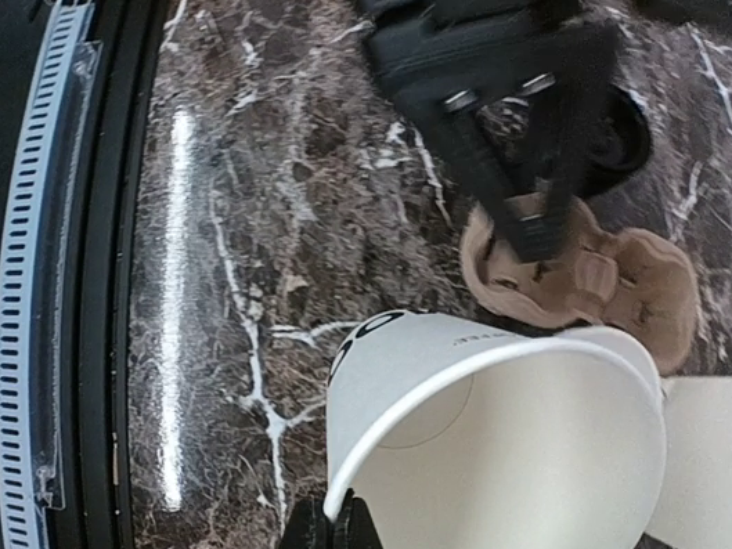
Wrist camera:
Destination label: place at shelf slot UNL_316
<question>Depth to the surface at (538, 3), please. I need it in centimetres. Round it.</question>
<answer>Estimated at 10 cm.</answer>
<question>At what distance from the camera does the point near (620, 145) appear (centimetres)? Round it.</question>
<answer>I'd say 34 cm.</answer>
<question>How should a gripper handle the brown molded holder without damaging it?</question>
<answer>Grip it gently by a sturdy part, since squeezing hard could crush or bend its thin molded walls.</answer>
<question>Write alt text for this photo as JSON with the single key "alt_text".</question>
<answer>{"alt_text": "A wrist-camera view of a white cup, a brown molded carrier and a black robotic gripper over a brown marbled surface with white veins."}</answer>
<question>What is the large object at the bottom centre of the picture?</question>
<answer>It is a white paper cup lying on its side with its open end facing the camera.</answer>
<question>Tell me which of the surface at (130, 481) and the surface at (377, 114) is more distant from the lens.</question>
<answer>The surface at (377, 114) is further away.</answer>
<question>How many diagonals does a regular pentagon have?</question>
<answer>A regular pentagon has five diagonals.</answer>
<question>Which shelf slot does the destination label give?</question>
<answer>UNL_316</answer>
